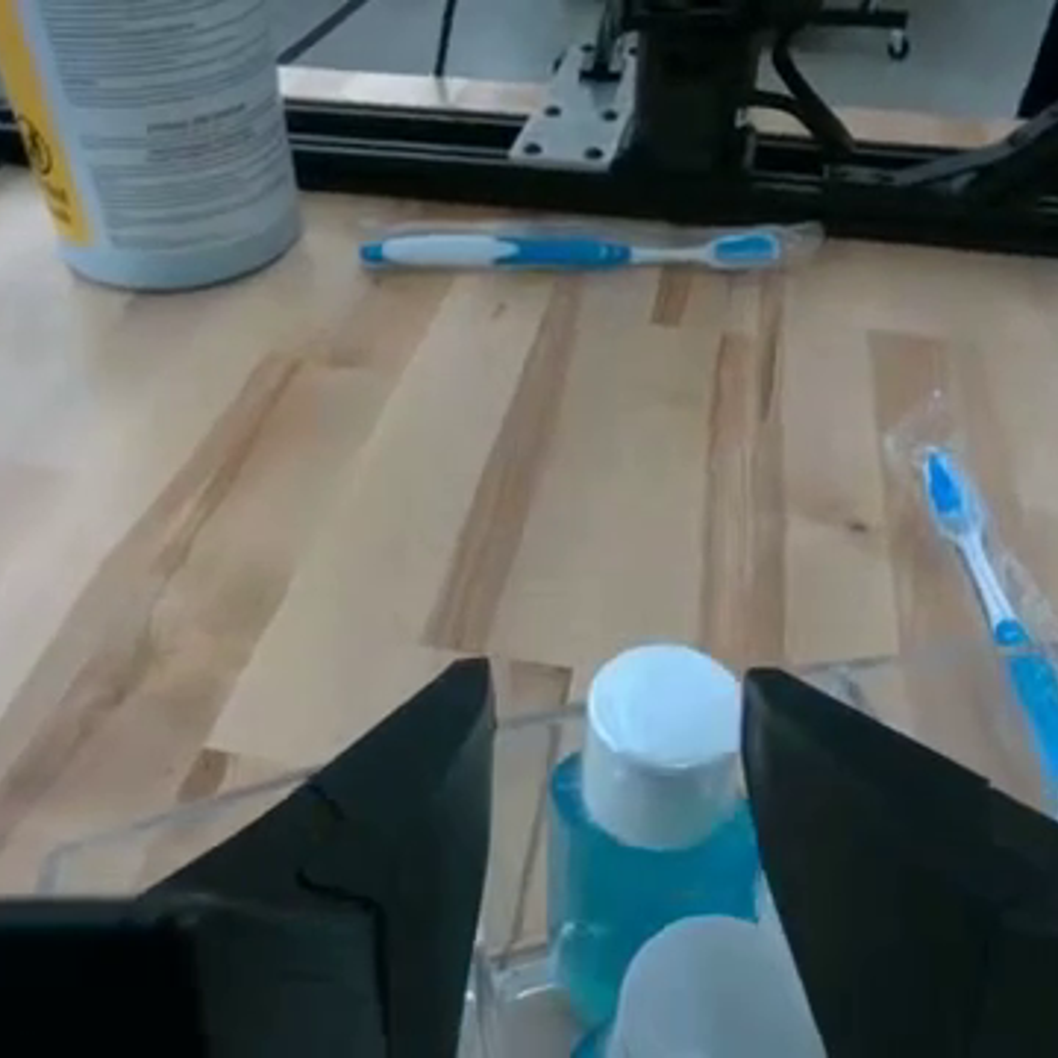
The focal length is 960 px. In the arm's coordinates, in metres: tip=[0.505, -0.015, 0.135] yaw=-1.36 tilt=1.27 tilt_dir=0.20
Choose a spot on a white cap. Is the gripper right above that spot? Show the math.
White cap: at (662, 692)
Where the gripper would land: (582, 964)
Gap right in the image ~ 0.009 m
Gap up in the image ~ 0.017 m
Image right, in the arm's axes = (cos(yaw), sin(yaw)) = (cos(-1.36), sin(-1.36)) = (0.209, -0.978)
Image up, in the arm's axes = (-sin(yaw), cos(yaw)) = (0.978, 0.209)
Move = gap right * image right + gap up * image up = 0.009 * (0.209, -0.978) + 0.017 * (0.978, 0.209) = (0.019, -0.005) m
Goal = tip + move = (0.505, -0.015) + (0.019, -0.005) = (0.524, -0.020) m
Length of the move = sqrt(0.019**2 + (-0.005)**2) = 0.01965 m
Lined up (within 0.02 m)? 0.01965 < 0.02, so yes
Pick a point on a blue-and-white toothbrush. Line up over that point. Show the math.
Blue-and-white toothbrush: at (1035, 680)
Where the gripper would land: (582, 964)
Gap right in the image ~ 0.127 m
Gap up in the image ~ 0.102 m
Image right, in the arm's axes = (cos(yaw), sin(yaw)) = (cos(-1.36), sin(-1.36)) = (0.209, -0.978)
Image up, in the arm's axes = (-sin(yaw), cos(yaw)) = (0.978, 0.209)
Move = gap right * image right + gap up * image up = 0.127 * (0.209, -0.978) + 0.102 * (0.978, 0.209) = (0.126, -0.103) m
Goal = tip + move = (0.505, -0.015) + (0.126, -0.103) = (0.631, -0.118) m
Length of the move = sqrt(0.126**2 + (-0.103)**2) = 0.163 m
Lined up before moving (within 0.02 m)? 0.163 >= 0.02, so no
